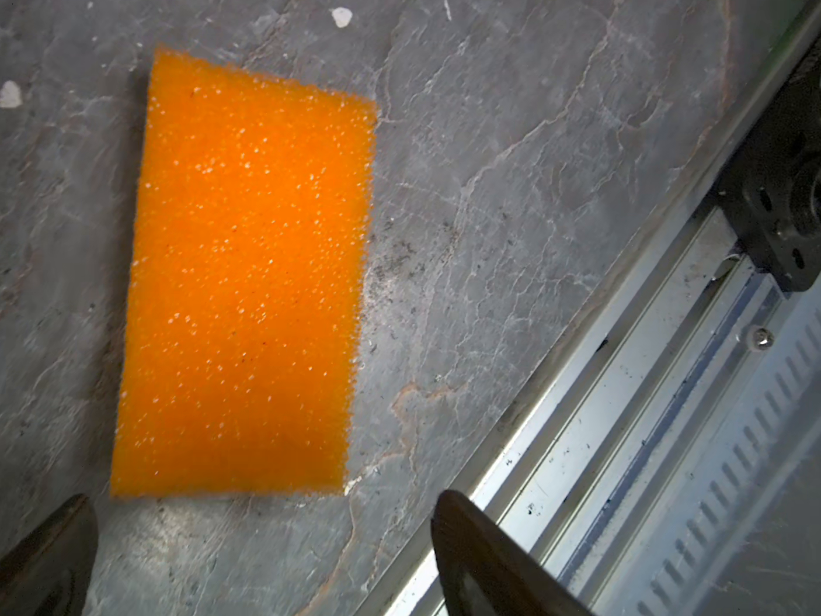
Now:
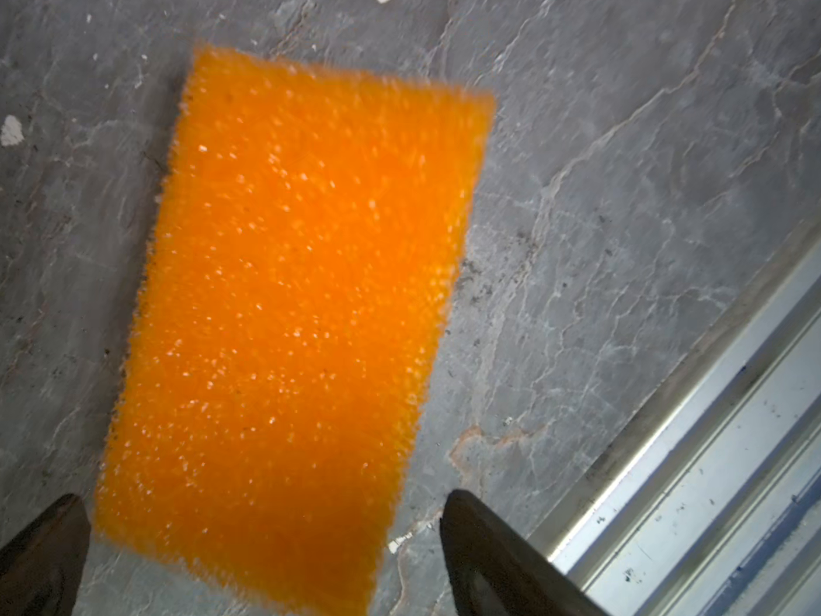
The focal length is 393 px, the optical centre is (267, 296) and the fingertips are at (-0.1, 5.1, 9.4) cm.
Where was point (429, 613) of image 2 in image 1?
[375, 550]
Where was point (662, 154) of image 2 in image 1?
[545, 169]
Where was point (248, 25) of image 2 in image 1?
[231, 30]
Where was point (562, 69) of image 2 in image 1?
[474, 97]
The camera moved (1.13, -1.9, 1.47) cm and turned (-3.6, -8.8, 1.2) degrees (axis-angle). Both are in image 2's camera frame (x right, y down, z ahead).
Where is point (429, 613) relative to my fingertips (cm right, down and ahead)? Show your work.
Match in image 1: (375, 550)
Lens distortion: small
Without the rotation = (375, 550) rotated by (3.6, 8.8, -1.2) degrees = (443, 526)
Shift in y = 526 - 613 = -87 px
Pixels from centre = 526 - 296 = 230 px
Depth = (focal length * move down - pixels from centre * move ahead) / shift = (393 * (-1.9) - 230 * 1.47) / (-87) = (-746.7 - 338.1) / (-87) = -1084.8 / (-87) = 12.5 cm
Right of the camera: about 5.1 cm
Down from the camera: about 9.5 cm
From the fingertips = (right, down, depth) - fingertips = (5.1, 9.5, 12.5) - (-0.1, 5.1, 9.4) = (5.2, 4.4, 3.1) cm
Between the fingers? no
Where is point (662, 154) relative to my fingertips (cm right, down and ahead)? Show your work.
Match in image 1: (545, 169)
Lens distortion: small
Without the rotation = (545, 169) rotated by (3.6, 8.8, -1.2) degrees = (653, 114)
Shift in y = 114 - 154 = -40 px
Pixels from centre = 114 - 296 = -182 px
Depth = (focal length * move down - pixels from centre * move ahead) / shift = (393 * (-1.9) - (-182) * 1.47) / (-40) = (-746.7 - (-267.54)) / (-40) = -479.16 / (-40) = 12.0 cm
Right of the camera: about 12.1 cm
Down from the camera: about -4.0 cm
From the fingertips = (right, down, depth) - fingertips = (12.1, -4.0, 12.0) - (-0.1, 5.1, 9.4) = (12.2, -9.1, 2.6) cm
Between the fingers? no
